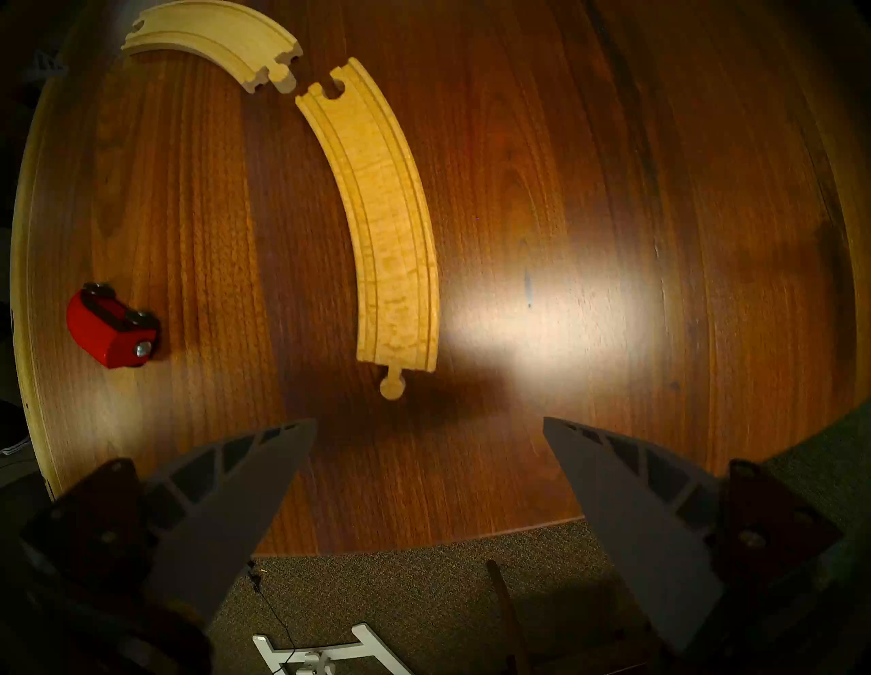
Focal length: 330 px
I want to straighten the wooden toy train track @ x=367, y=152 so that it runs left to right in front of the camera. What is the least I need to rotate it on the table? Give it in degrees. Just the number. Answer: 76
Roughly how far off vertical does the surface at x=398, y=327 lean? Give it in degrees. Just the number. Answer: 89
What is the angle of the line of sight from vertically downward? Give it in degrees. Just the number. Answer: 4
